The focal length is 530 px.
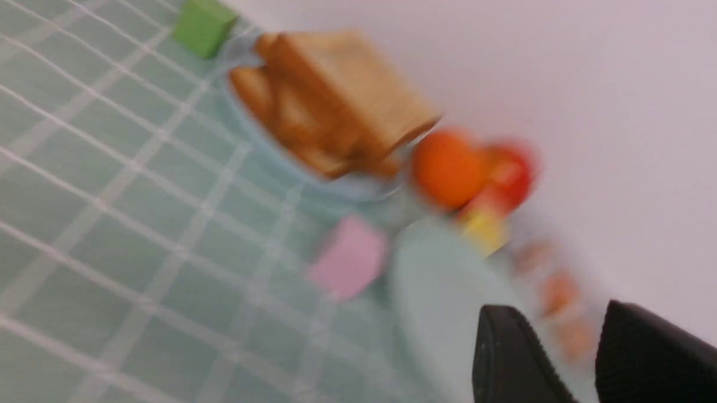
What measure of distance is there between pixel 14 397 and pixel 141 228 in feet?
0.334

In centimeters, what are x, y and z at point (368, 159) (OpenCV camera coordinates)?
(0.8, -3.2, 40.6)

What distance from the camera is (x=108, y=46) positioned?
0.359 m

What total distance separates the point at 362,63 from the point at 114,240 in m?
0.249

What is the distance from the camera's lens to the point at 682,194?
610mm

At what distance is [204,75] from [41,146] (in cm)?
15.6

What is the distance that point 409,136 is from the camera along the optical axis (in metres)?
0.413

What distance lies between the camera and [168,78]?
371 millimetres

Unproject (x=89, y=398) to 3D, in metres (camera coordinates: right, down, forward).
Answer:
(-0.101, 0.074, 0.198)

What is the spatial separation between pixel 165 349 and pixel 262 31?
37.7 centimetres

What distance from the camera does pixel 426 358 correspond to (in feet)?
1.091

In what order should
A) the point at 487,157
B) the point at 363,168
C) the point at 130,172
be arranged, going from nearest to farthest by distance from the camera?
the point at 130,172, the point at 363,168, the point at 487,157

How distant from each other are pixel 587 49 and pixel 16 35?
0.478 metres

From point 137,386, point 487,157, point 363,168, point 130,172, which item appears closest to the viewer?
point 137,386

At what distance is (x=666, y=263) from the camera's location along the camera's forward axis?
26.26 inches

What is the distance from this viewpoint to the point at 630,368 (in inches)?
4.00

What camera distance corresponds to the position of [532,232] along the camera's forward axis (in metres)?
0.571

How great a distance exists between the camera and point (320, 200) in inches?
14.91

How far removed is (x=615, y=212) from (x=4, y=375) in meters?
0.620

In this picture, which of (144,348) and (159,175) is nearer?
(144,348)

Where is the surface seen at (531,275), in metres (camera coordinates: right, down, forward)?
(0.162, 0.070, 0.498)

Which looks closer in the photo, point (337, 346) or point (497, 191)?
point (337, 346)
